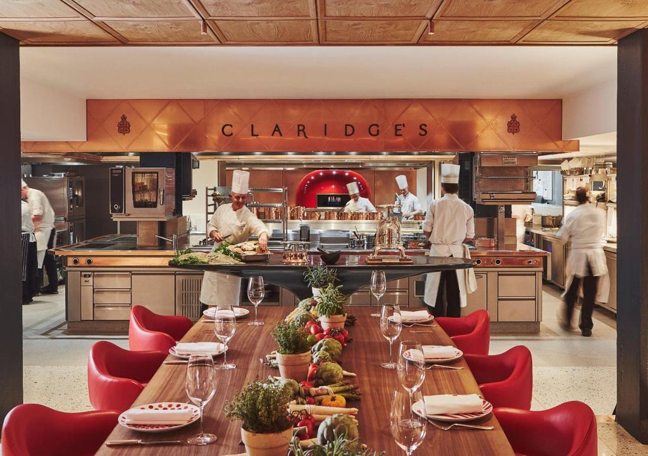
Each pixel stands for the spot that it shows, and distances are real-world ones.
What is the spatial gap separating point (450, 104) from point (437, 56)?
2.55 metres

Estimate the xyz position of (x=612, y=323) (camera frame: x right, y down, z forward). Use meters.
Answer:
(3.68, 1.21, 8.02)

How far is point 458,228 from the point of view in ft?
23.3

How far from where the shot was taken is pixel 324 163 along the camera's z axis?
993 centimetres

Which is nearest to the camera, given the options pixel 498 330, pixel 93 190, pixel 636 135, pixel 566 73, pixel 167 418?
pixel 167 418

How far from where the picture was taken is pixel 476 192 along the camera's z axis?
8141 millimetres

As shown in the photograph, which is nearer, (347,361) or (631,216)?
(347,361)

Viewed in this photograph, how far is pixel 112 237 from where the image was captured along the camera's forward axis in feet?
29.6

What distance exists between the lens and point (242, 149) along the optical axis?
7988mm

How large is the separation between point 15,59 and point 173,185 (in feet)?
12.9

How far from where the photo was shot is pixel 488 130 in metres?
7.95

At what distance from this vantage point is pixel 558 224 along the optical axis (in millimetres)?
11445

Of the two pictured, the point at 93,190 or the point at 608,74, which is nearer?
the point at 608,74

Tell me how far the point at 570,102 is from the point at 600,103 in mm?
859

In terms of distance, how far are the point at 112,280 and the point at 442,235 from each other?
391 cm

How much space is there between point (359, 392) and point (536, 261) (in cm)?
547

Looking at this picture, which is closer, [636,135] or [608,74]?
[636,135]

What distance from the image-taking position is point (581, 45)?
14.3ft

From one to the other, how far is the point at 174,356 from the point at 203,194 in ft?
25.7

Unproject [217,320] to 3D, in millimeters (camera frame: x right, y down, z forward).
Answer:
(-511, 441, 3016)

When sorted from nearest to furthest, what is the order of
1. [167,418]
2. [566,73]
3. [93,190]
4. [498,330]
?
[167,418] → [566,73] → [498,330] → [93,190]

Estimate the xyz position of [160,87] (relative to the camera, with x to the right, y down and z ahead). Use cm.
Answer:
(-185, -158, 712)

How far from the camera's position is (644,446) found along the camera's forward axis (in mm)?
4172
